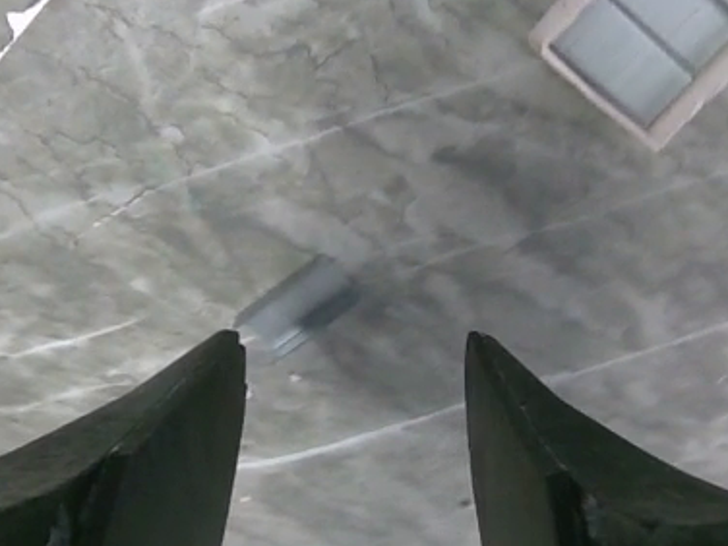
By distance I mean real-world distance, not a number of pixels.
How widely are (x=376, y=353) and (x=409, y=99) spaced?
6.2 centimetres

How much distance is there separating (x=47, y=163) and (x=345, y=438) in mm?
95

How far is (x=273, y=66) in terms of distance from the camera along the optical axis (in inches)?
5.65

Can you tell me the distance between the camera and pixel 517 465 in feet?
0.306

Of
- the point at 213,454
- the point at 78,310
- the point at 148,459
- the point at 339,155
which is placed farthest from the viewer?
the point at 78,310

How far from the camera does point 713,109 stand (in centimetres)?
14.5

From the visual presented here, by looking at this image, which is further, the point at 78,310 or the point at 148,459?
the point at 78,310

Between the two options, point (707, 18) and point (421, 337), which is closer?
point (707, 18)

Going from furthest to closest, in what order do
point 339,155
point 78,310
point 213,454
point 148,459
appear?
point 78,310 > point 339,155 > point 213,454 > point 148,459

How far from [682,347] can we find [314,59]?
10.7 centimetres

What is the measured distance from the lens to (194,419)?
0.114 m

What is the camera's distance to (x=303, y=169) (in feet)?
0.506

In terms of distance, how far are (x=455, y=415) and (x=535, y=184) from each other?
6.4 centimetres

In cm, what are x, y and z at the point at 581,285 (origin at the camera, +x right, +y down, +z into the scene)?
(4.8, 0.3, 16.7)

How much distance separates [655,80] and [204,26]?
0.083m

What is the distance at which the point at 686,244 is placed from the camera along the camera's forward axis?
0.161 metres

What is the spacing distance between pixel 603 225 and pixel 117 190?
0.102m

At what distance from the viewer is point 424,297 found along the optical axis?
17.0 centimetres

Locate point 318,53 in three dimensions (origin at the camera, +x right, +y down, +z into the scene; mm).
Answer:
(-8, -41, 142)

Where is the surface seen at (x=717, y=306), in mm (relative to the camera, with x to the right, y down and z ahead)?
(79, 8, 170)

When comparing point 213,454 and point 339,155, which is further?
point 339,155

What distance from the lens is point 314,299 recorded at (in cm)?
16.9

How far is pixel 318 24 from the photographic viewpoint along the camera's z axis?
0.139m
